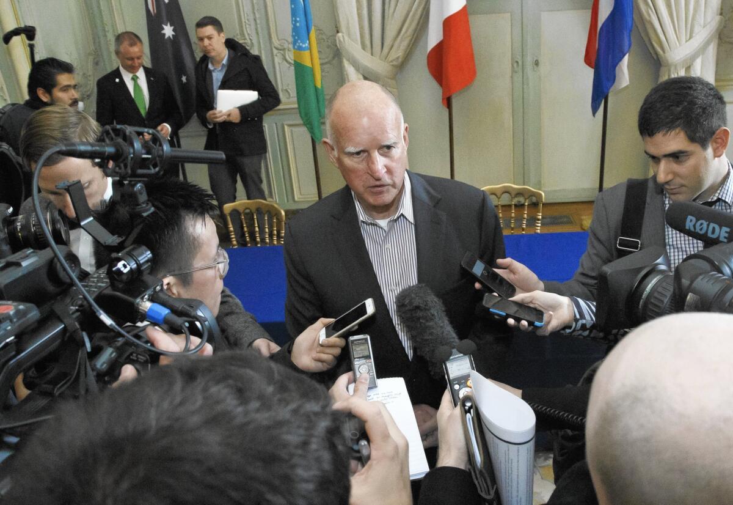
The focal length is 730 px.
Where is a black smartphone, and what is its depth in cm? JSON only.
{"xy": [514, 310], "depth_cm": 156.4}
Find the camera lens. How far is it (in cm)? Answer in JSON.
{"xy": [33, 231], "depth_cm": 120.9}
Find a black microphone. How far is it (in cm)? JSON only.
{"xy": [146, 153], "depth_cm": 119.4}
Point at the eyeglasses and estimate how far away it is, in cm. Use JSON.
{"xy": [217, 263], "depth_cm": 157.2}
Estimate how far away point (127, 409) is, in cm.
83.3
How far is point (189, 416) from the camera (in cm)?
82.9
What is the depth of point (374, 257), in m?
1.852
